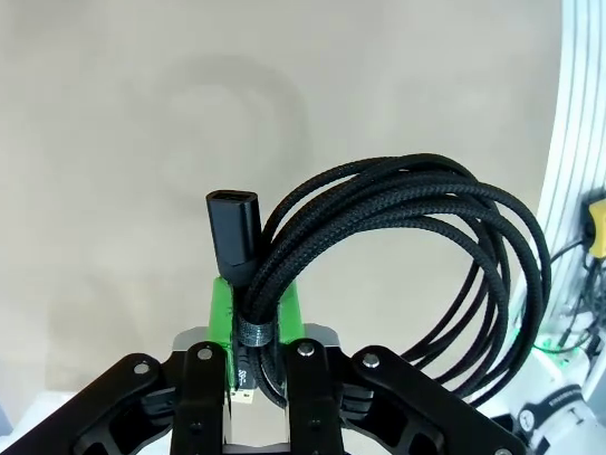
What is the distance between the camera and the black connector seen at (232,225)?
about 0.127 meters
How wide is the black connector seen at (232,225), so I know how far to open the claw?
about 0.015 meters
longest dimension the black connector seen at (232,225)
about 0.033 meters
